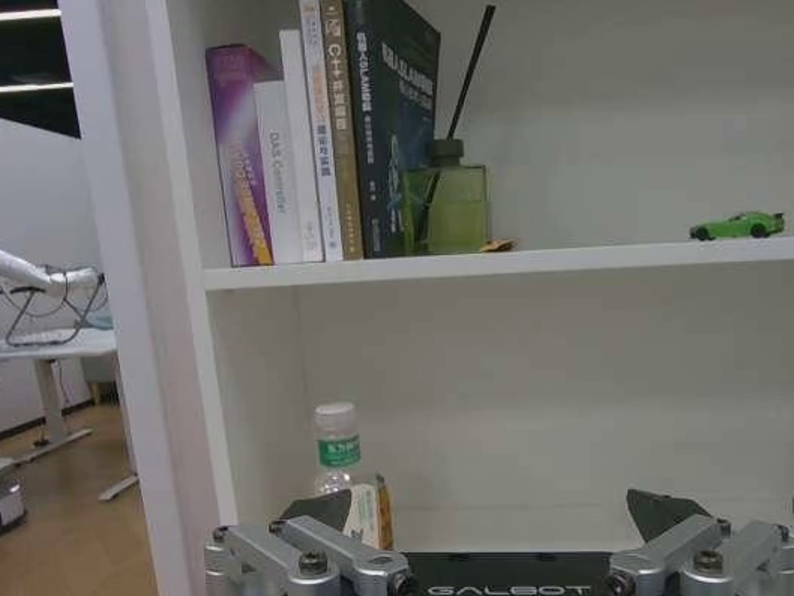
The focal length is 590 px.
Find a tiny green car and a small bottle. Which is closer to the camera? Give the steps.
Tiny green car: at (755, 225), depth ~ 53.6 cm
Small bottle: at (446, 215), depth ~ 62.2 cm
Depths: 53.6 < 62.2
Closer to the camera: tiny green car
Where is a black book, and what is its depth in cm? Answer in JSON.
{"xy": [395, 48], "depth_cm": 58.5}
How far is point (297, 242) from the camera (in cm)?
57.5
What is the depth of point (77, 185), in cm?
453.7
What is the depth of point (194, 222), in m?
0.521
